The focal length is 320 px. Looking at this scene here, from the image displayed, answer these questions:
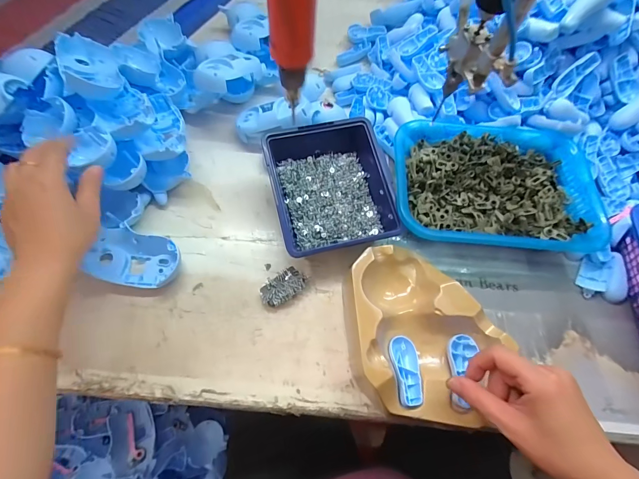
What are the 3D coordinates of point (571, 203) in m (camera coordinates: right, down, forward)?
(0.337, -0.048, 0.432)

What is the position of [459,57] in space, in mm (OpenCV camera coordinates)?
(123, -159, 283)

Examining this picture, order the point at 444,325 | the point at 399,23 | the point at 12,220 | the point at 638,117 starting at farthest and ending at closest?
the point at 399,23 > the point at 638,117 > the point at 444,325 > the point at 12,220

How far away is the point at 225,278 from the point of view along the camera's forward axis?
0.404 meters

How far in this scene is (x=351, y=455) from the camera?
1.662 feet

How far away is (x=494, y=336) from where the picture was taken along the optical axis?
1.110ft

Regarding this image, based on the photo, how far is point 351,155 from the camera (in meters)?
0.453

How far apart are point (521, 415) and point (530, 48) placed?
0.456 m

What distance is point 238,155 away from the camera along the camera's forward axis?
19.06 inches

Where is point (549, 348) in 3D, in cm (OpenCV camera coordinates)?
(27.2, 12.9, 38.2)

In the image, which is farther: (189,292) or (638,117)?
(638,117)

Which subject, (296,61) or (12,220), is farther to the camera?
(12,220)

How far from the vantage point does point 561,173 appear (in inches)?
17.77

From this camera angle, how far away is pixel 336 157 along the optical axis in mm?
450

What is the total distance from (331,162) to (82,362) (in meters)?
0.376

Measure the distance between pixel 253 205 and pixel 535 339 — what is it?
1.290 ft

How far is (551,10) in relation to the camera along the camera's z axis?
0.431 m

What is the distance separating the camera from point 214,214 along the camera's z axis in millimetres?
445

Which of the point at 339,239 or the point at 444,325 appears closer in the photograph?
the point at 444,325

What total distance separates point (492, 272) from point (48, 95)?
59.1cm

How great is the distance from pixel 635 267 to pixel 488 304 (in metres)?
0.191

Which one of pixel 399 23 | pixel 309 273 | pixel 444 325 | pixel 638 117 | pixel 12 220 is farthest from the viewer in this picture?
pixel 399 23

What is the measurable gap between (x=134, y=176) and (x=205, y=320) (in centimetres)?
18.9
